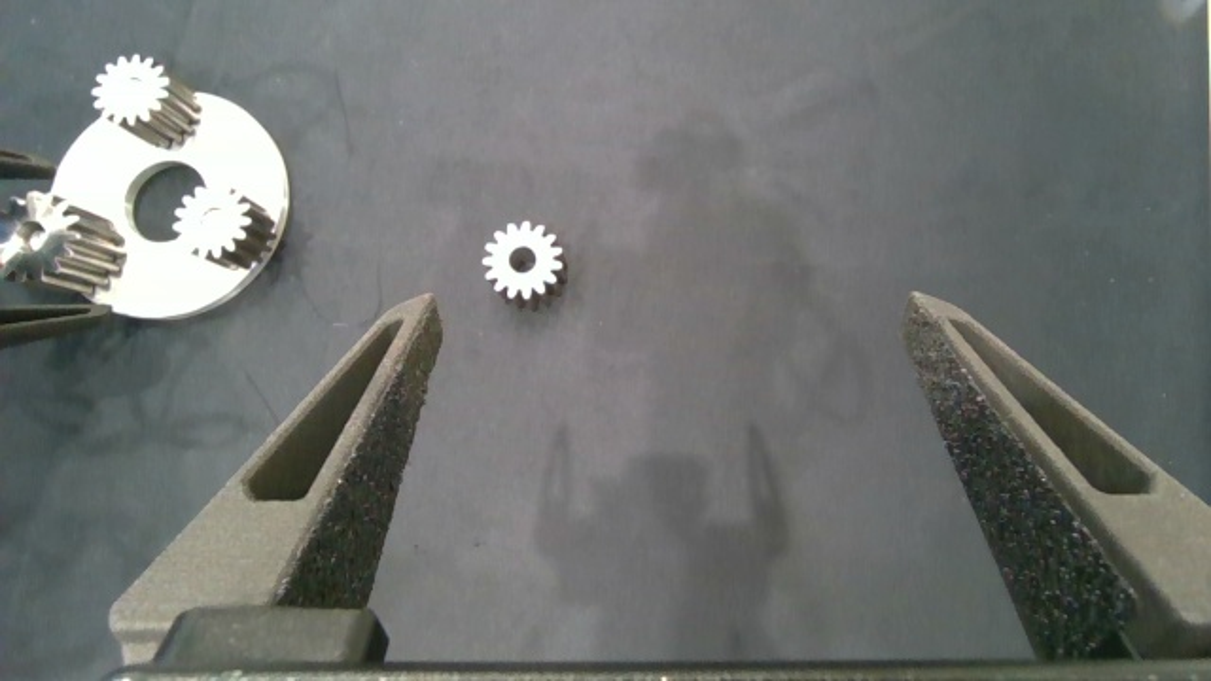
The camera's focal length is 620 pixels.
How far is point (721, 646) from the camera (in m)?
0.308
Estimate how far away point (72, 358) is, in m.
0.347
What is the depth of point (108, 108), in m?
0.334
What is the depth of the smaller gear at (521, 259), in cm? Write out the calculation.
Physical size ≈ 4.2 cm
Edges: (505, 231), (545, 299)
Size in pixels = √((545 − 505)² + (299 − 231)²) = 79 px
Distance = focal length × physical size ÷ size in pixels = 620 × 4.2 ÷ 79 = 33.0 cm
